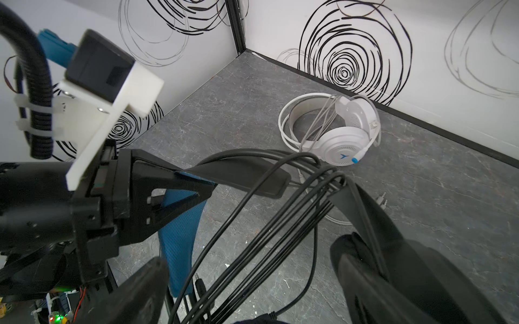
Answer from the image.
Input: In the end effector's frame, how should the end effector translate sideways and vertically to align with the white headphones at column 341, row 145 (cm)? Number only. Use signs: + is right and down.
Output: (17.4, 4.6)
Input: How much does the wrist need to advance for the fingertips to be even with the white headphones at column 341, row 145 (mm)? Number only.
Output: 263
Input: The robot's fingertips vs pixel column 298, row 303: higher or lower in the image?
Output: higher
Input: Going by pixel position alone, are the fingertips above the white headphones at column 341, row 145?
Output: no
